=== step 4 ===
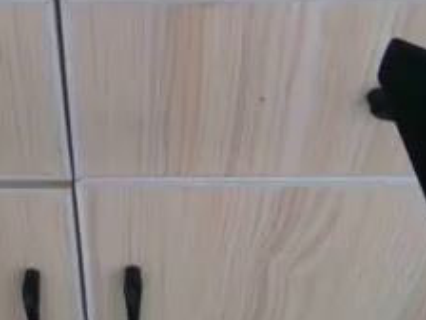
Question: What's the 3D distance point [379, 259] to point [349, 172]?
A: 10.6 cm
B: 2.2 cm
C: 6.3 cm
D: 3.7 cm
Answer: A

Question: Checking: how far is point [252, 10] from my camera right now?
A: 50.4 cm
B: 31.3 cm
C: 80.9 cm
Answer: B

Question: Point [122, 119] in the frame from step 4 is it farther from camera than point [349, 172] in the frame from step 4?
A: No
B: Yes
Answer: A

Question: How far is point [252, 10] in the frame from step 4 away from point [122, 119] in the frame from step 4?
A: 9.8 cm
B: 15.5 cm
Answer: A

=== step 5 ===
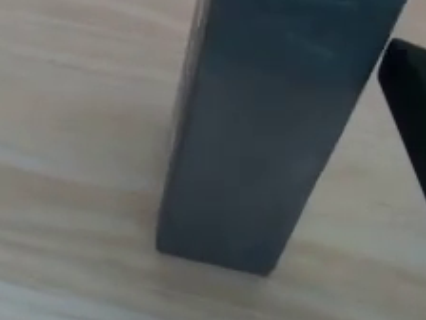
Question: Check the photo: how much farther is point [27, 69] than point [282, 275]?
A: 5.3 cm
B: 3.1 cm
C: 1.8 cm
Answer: B

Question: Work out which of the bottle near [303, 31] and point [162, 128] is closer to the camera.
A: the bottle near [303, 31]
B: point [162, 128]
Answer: A

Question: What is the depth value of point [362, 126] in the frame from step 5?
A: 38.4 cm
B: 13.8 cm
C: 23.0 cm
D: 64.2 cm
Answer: C

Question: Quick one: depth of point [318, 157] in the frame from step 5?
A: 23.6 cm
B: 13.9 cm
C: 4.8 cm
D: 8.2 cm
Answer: B

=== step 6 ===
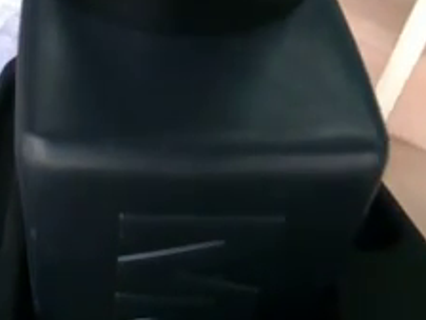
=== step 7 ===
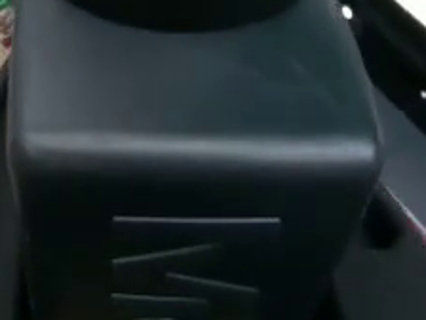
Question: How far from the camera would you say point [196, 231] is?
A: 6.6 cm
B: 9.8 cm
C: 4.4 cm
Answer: A

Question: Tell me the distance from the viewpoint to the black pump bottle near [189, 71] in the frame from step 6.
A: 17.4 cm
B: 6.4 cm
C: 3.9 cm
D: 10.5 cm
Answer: B

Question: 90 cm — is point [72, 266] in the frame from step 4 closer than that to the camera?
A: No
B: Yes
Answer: B

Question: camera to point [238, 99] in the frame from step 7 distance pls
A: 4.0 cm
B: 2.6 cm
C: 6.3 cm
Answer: C

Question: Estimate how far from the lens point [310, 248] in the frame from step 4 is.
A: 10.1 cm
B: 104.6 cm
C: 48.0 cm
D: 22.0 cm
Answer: C

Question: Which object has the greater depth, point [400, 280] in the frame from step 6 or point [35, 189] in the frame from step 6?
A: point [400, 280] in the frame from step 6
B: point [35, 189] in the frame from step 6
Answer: A

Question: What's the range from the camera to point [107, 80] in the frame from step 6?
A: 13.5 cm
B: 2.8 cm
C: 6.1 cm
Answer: C

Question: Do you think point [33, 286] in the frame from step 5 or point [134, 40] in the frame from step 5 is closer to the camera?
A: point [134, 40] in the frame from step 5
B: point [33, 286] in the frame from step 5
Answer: B

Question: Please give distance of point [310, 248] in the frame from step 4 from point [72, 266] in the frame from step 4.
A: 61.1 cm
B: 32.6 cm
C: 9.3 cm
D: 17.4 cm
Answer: D

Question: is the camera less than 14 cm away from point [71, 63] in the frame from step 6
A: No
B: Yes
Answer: B

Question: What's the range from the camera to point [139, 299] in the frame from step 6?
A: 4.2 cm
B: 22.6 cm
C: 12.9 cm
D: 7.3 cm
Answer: D

